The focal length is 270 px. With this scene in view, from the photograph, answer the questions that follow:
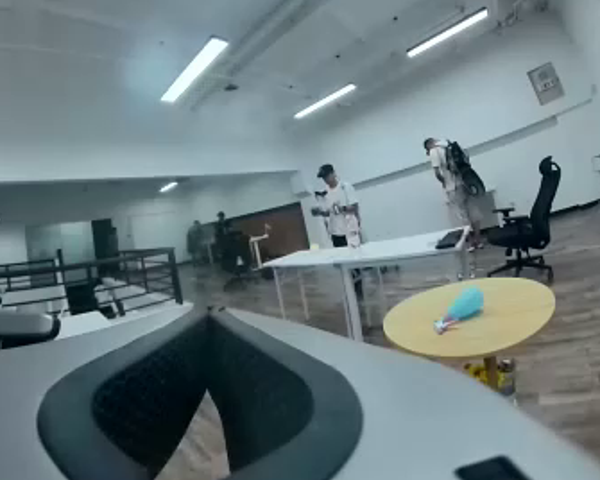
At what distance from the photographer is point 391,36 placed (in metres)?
4.038

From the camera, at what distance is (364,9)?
133.56 inches

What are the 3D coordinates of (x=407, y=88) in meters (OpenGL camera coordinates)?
(2.525, 3.061, -5.462)

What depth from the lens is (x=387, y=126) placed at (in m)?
5.970

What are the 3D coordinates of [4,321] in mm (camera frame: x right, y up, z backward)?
(-320, -127, -203)

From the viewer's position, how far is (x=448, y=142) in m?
4.559

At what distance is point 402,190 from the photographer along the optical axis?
618.3 cm

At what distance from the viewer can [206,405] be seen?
2055 mm

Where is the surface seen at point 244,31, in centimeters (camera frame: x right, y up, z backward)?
(-65.8, 314.8, -330.8)

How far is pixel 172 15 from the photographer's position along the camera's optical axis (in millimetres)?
2516

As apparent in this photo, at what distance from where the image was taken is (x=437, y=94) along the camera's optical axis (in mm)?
5173

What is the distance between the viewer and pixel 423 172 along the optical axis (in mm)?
5794
